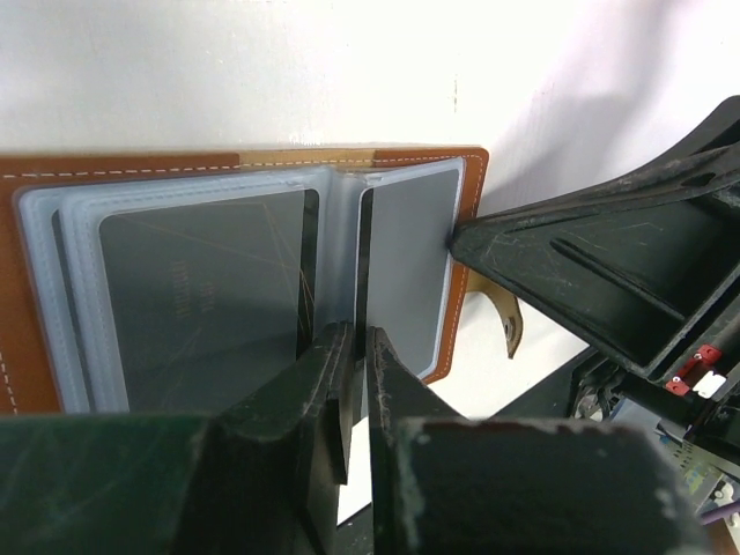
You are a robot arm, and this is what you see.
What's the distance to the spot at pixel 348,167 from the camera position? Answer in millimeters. 134mm
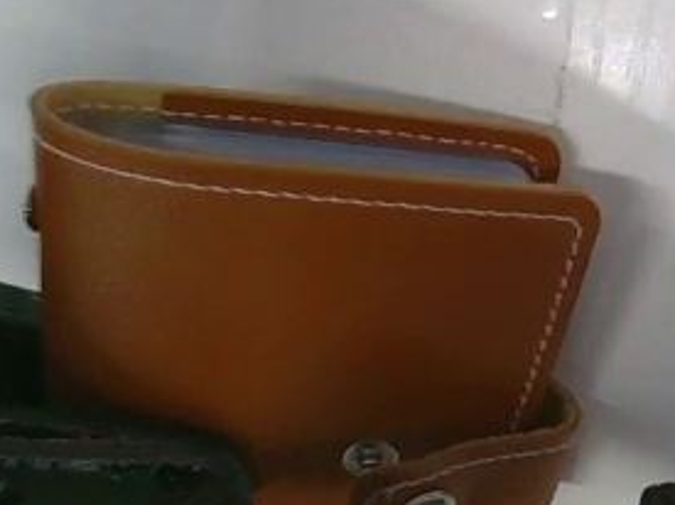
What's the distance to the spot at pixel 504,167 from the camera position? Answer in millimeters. 142mm
